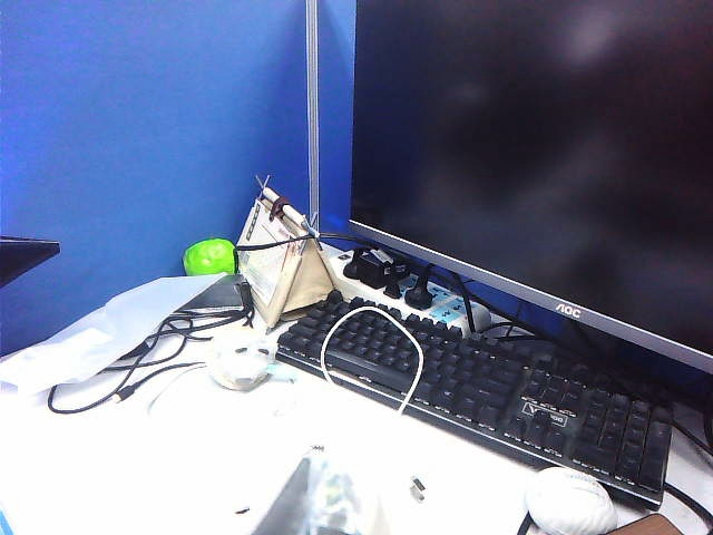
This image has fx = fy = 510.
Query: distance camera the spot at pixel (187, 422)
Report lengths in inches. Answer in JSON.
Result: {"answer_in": 21.2}
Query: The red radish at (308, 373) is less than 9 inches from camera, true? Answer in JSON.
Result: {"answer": null}
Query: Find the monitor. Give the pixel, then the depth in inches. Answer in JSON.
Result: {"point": [535, 146], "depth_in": 18.6}
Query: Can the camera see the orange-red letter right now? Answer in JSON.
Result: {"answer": false}
